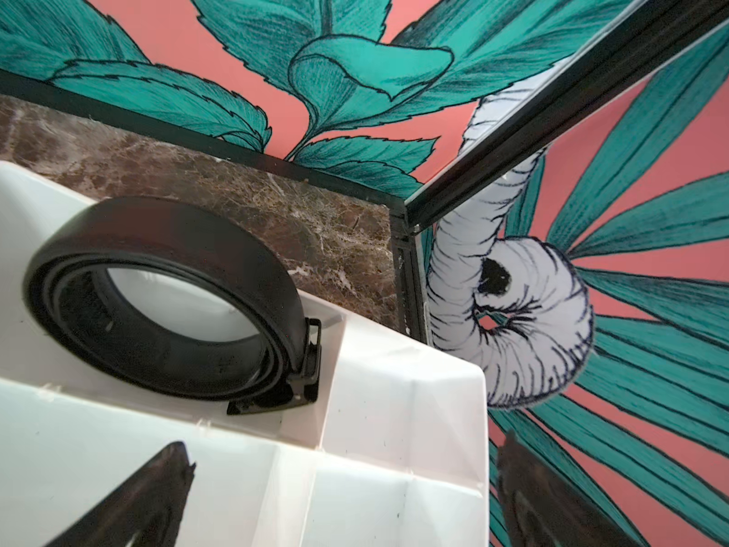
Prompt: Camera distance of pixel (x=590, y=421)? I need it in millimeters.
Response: It's about 246 millimeters away.

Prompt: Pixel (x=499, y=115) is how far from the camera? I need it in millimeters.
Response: That's 311 millimeters.

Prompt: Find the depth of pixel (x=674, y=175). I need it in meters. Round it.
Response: It's about 0.23 meters away.

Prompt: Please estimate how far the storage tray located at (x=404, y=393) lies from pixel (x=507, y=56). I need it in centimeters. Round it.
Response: Just about 27 centimeters.

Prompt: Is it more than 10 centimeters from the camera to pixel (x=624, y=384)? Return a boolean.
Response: true

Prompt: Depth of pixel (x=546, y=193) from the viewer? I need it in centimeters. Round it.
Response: 30 centimeters from the camera.

